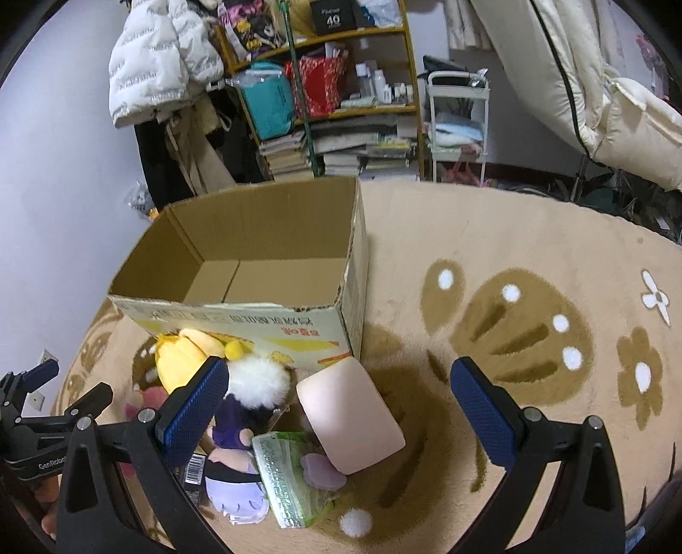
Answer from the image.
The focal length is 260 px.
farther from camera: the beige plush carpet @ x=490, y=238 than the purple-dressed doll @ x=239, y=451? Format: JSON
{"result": true}

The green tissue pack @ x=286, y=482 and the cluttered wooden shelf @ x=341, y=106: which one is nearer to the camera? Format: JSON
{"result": "green tissue pack"}

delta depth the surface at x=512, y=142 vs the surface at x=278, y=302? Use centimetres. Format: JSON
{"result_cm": 66.3}

